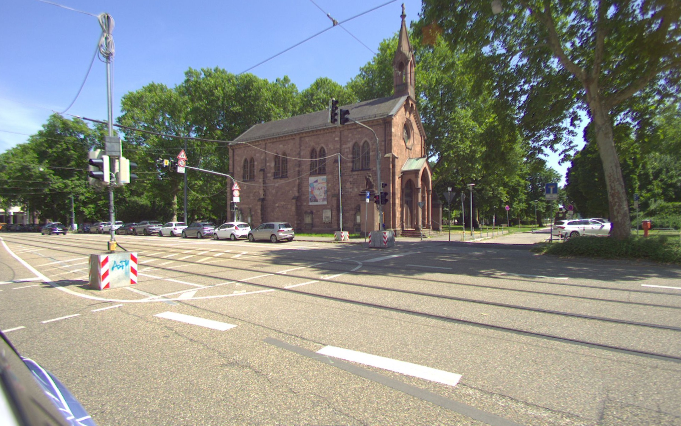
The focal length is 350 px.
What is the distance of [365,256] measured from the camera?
15.1m

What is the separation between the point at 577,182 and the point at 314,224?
130 feet

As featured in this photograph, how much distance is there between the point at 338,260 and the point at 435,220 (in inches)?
1125

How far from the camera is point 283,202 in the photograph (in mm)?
35027

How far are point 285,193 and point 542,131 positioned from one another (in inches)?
884

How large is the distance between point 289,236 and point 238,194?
29.4 ft

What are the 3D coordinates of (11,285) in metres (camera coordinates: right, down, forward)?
(-7.84, 1.72, 8.57)

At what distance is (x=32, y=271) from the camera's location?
36.3 ft

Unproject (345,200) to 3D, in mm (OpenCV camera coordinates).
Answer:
(935, -929, 31056)

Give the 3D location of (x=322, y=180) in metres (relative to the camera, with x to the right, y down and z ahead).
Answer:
(-1.16, -2.79, 32.51)

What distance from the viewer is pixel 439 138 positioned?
3946cm

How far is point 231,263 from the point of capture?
12.8 metres

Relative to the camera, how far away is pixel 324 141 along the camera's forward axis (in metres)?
32.5

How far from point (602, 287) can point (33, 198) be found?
8200cm

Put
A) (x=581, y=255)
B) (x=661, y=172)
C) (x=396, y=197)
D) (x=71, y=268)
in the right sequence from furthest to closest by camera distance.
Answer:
(x=661, y=172) > (x=396, y=197) > (x=581, y=255) > (x=71, y=268)

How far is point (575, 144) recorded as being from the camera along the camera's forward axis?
1594cm

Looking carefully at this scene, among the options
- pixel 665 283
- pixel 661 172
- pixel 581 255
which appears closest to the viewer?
pixel 665 283

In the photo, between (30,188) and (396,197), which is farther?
(30,188)

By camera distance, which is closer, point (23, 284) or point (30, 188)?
point (23, 284)

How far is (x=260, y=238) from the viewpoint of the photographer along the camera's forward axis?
26.3 metres

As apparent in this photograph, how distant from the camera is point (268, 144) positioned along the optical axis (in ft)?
118

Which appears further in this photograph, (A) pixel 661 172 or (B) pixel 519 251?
(A) pixel 661 172

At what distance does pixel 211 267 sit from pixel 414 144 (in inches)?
1037
